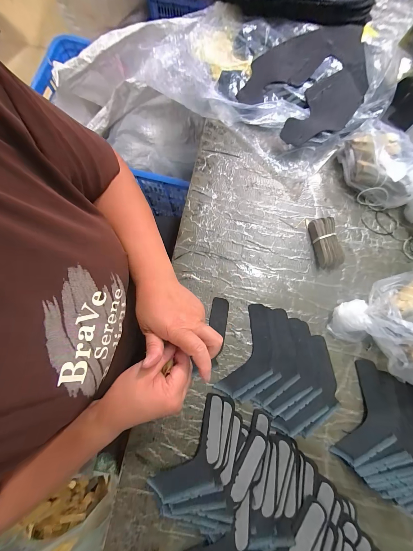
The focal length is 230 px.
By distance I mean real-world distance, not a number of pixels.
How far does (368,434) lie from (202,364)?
301mm

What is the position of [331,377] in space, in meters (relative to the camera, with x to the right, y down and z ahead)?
(0.203, 0.165, 0.370)

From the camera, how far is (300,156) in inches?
17.25

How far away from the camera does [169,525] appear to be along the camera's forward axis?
327mm

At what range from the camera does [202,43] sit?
0.48 metres

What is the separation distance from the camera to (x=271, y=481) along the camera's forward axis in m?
0.32

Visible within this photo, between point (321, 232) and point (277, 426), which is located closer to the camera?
point (277, 426)

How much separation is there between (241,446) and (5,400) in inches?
11.84

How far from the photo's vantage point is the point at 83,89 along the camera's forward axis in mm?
640

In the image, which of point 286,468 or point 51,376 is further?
point 286,468

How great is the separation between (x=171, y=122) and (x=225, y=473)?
2.714 ft

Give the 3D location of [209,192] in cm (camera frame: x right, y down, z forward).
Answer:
(0.6, -15.6, 42.9)

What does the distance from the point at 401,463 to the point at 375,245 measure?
337 millimetres

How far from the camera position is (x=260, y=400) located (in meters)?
0.36

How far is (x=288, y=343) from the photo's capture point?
0.38 metres

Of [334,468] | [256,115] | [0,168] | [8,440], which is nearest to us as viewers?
[0,168]

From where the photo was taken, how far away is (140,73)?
44.2 cm

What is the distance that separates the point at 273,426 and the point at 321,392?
0.303 feet

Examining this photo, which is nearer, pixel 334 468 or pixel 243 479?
pixel 243 479

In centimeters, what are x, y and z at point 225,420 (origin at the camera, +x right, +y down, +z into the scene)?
(3.0, 22.2, 35.1)

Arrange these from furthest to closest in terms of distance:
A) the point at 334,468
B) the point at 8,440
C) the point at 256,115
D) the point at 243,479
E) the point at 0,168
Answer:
1. the point at 256,115
2. the point at 334,468
3. the point at 243,479
4. the point at 8,440
5. the point at 0,168

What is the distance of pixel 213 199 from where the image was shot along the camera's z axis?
1.400ft

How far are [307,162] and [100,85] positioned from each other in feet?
2.12
